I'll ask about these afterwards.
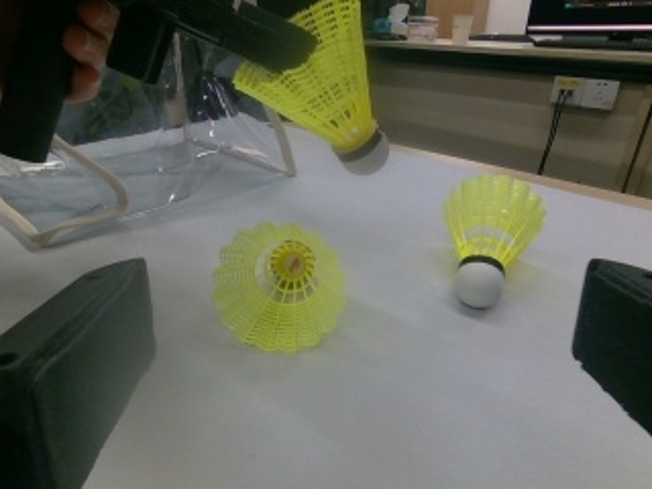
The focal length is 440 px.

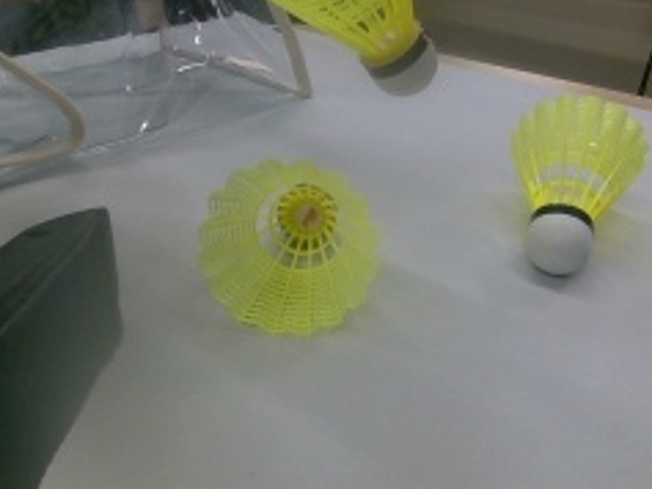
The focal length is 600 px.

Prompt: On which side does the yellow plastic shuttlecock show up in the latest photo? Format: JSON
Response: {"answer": "right"}

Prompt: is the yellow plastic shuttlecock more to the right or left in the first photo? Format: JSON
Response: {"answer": "right"}

